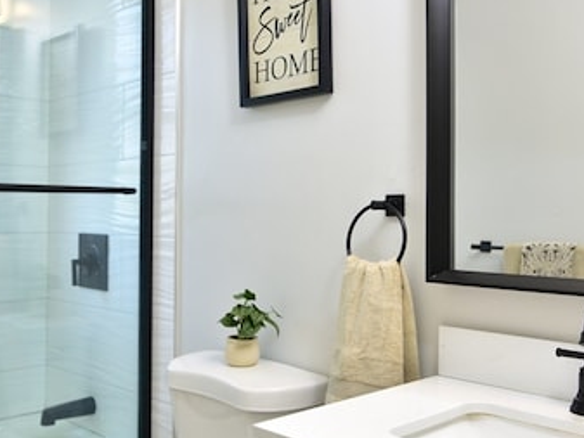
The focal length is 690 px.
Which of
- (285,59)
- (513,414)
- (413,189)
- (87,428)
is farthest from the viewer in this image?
(87,428)

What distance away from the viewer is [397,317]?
1353 millimetres

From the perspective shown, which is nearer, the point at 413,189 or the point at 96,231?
the point at 413,189

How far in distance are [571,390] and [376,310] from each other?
38 cm

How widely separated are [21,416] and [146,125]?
89cm

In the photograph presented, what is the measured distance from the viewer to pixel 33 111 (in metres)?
1.94

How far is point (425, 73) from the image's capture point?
139 centimetres

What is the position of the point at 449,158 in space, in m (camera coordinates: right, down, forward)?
(0.31, -0.12, 1.33)

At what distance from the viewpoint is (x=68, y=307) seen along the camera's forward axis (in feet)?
6.74

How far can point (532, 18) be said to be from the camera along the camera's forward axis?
4.14 ft

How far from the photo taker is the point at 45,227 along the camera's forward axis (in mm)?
1990

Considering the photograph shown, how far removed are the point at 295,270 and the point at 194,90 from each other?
26.3 inches

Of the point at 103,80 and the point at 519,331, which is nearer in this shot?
the point at 519,331

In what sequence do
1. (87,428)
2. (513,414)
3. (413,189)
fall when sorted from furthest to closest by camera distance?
(87,428), (413,189), (513,414)

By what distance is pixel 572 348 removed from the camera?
1.15 m

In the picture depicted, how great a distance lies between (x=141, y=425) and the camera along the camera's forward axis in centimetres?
211

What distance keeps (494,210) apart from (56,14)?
1.39 metres

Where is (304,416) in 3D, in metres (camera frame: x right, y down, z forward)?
(0.02, 0.31, 1.10)

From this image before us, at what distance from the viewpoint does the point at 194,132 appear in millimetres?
2020

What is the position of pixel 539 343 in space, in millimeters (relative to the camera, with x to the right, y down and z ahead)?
(430, 216, 1201)

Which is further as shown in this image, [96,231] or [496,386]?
[96,231]

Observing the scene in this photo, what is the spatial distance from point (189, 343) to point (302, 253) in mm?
567

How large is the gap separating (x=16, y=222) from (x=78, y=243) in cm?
19
